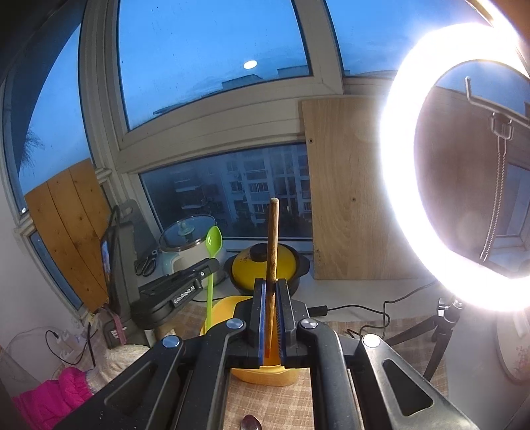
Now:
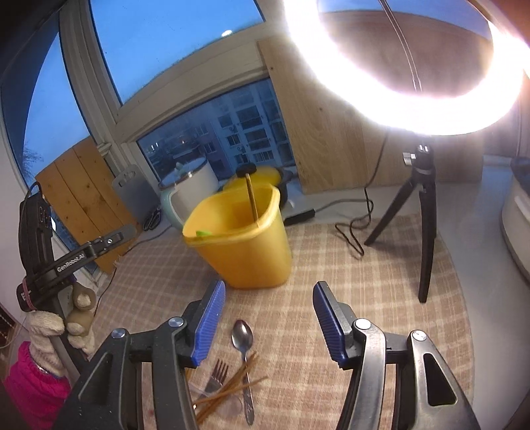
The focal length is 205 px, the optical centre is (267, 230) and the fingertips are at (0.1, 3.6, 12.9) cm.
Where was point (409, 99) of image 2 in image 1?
[467, 266]
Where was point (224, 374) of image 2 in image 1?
out of view
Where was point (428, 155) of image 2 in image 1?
[458, 310]
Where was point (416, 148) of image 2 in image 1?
[451, 301]
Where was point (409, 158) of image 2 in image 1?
[443, 309]
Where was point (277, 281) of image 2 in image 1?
[287, 383]
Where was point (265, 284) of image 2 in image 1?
[274, 382]
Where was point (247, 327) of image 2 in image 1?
[256, 421]
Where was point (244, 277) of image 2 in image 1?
[252, 373]
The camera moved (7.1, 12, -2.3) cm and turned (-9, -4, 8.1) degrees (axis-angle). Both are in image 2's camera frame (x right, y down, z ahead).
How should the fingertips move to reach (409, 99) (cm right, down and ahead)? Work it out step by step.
Same point in image 1: (467, 266)
Lens distortion: too large to triangulate
Estimated depth ≈ 13.2 cm
Right of the camera ≈ 14.0 cm
Down from the camera ≈ -12.8 cm
From the fingertips = (right, down, depth) - fingertips = (14.0, -12.8, 13.2) - (0.1, 3.6, 12.9) = (13.9, -16.4, 0.3) cm
If I closed now, would that point be between the fingertips? no
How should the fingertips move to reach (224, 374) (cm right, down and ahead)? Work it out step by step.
Same point in image 1: out of view, so can't triangulate
Estimated depth ≈ 24.0 cm
Right of the camera ≈ -6.2 cm
Down from the camera ≈ 21.2 cm
From the fingertips = (right, down, depth) - fingertips = (-6.2, 21.2, 24.0) - (0.1, 3.6, 12.9) = (-6.3, 17.6, 11.1) cm
If I closed now, would that point be between the fingertips? no
